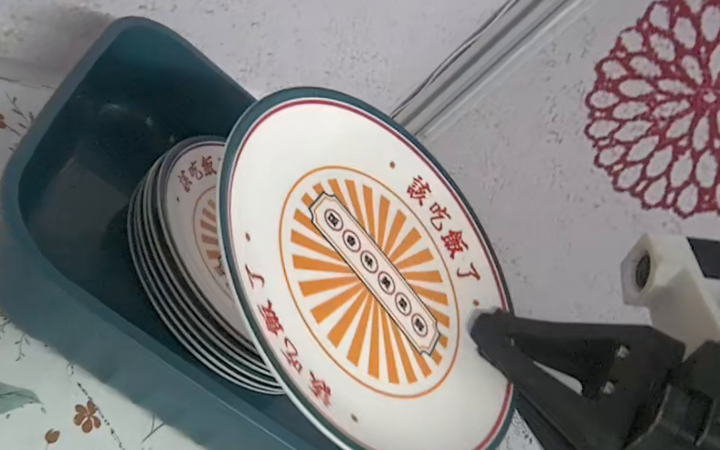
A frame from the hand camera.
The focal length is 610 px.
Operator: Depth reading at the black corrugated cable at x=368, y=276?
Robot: No black corrugated cable in this image.
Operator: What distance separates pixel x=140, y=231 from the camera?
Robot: 35.6 cm.
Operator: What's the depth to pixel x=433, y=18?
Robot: 70.5 cm.
